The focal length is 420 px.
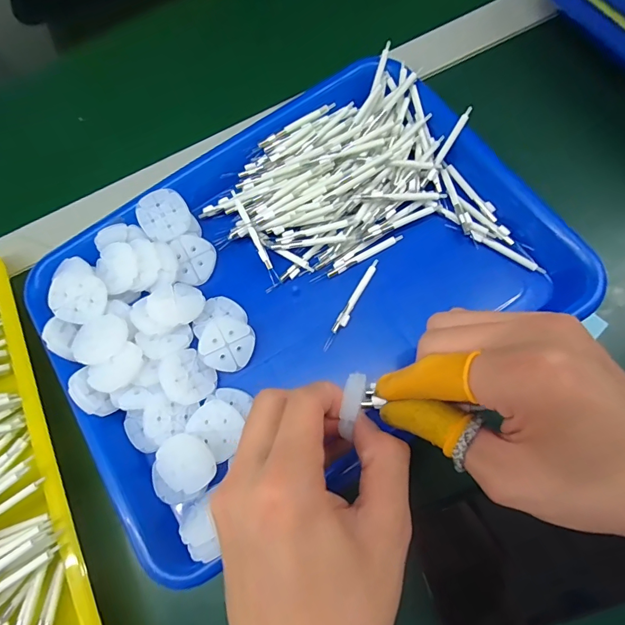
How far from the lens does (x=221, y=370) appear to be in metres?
0.27

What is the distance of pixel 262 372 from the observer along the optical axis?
0.28 m

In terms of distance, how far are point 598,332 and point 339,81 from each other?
10.16 inches

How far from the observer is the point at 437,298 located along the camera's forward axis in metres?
0.29

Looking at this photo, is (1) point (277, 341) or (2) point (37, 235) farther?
(2) point (37, 235)

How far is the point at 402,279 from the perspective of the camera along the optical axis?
292mm

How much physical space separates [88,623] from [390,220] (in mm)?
307

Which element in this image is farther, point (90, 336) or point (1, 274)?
point (1, 274)

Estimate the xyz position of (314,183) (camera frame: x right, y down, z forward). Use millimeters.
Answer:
(1, -91, 296)

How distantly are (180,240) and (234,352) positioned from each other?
0.304 ft

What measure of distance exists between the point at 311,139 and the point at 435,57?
226 millimetres

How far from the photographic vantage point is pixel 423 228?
0.30 meters

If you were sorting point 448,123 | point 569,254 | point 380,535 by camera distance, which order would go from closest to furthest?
point 380,535 → point 569,254 → point 448,123

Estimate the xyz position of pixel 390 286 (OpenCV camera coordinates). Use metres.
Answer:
(0.054, -0.018, 0.290)

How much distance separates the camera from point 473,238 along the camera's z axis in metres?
0.29

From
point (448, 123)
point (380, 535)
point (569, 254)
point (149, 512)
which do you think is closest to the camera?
point (380, 535)

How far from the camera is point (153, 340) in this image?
273mm

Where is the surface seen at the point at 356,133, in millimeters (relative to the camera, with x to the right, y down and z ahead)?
(33, -132, 310)

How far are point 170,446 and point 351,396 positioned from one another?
0.387 ft

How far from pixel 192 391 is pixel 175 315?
5.2 centimetres

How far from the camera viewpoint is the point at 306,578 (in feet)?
0.49

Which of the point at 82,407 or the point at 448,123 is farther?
the point at 448,123

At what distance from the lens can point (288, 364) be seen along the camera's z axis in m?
0.28
